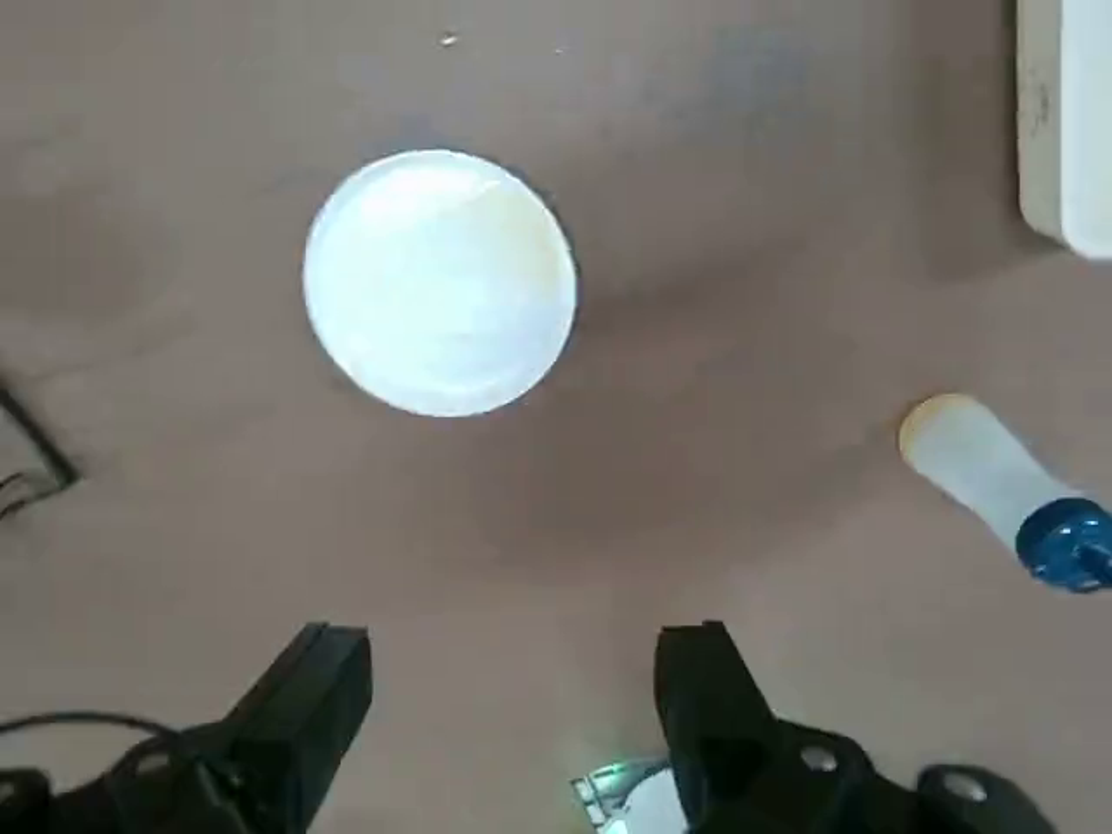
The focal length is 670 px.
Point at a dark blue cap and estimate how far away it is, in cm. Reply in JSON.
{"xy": [1064, 542], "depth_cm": 39.1}
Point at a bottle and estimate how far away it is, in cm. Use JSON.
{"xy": [956, 442], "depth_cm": 49.7}
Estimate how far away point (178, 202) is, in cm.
45.2
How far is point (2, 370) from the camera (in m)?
0.503
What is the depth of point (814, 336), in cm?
50.0
